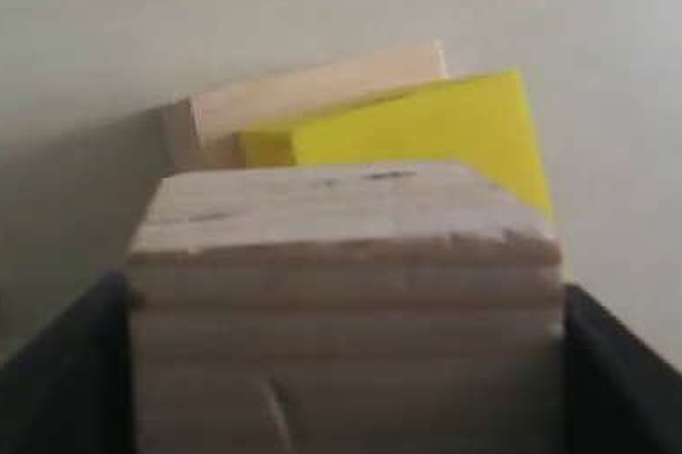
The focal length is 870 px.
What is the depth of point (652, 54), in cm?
39.3
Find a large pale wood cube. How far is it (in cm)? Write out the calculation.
Pixel: (348, 328)
Edges: (134, 369), (558, 369)
Size in pixels = 558 - 134 = 424 px
Real size ≈ 4.9 cm
Distance from the camera = focal length · real size / size in pixels = 870 · 4.9 / 424 = 10.1 cm
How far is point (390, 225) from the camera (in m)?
0.104
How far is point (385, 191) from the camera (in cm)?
12.4
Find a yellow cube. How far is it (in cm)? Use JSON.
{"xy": [474, 121], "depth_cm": 20.8}
